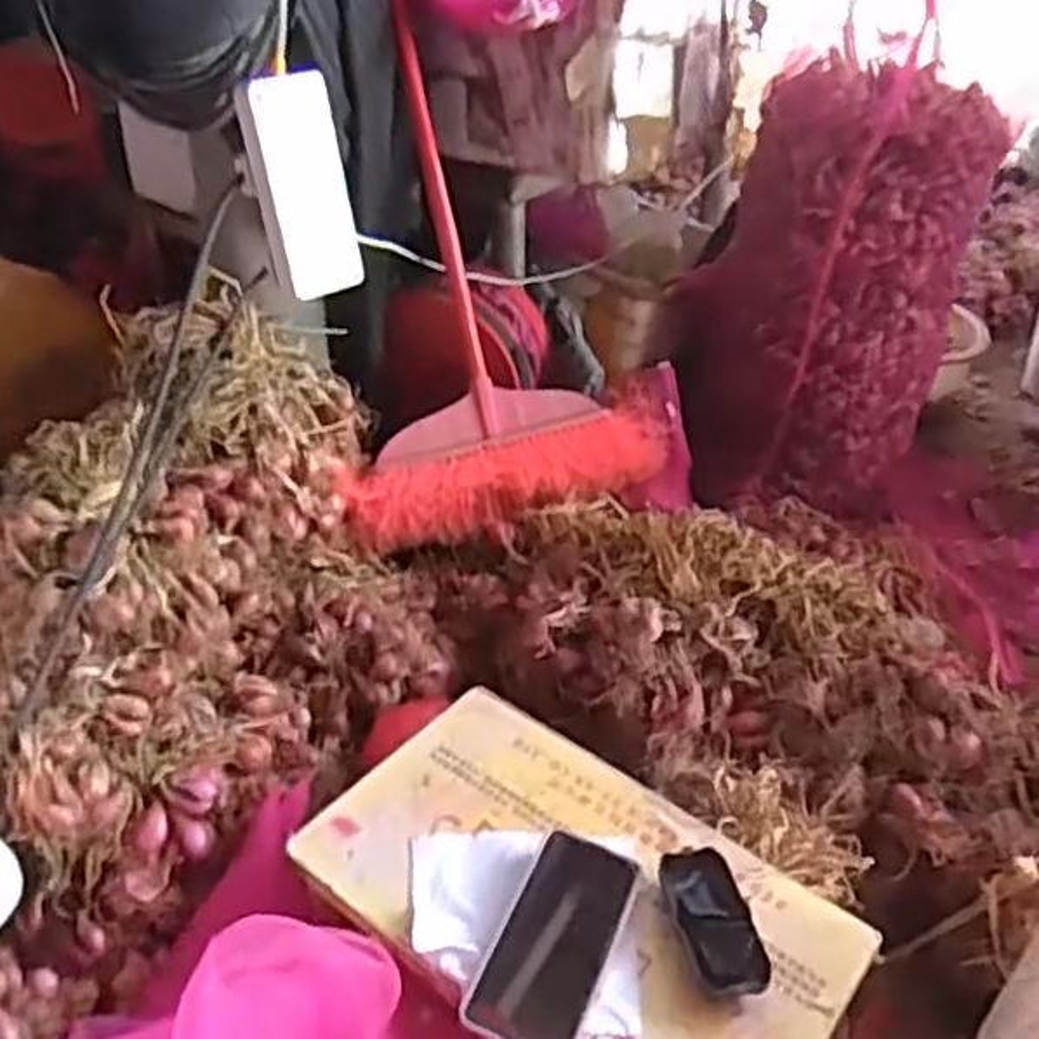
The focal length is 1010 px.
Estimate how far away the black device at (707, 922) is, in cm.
71.8
